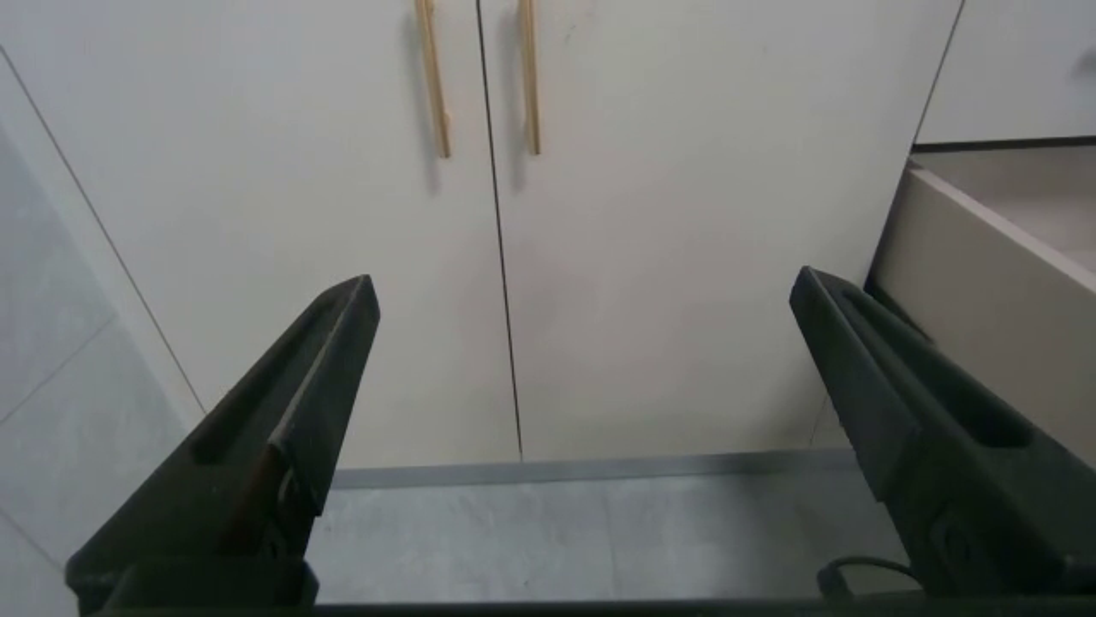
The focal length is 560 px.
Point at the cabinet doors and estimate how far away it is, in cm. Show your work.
Position in the image: (685, 204)
Opposite edges: (502, 229), (881, 229)
Size in pixels = 881 - 502 = 379 px
True size ≈ 35.3 cm
Depth = focal length * true size / size in pixels = 560 * 35.3 / 379 = 52.2 cm
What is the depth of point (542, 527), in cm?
71.8
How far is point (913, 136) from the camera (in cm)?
47.1
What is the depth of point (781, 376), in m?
0.630
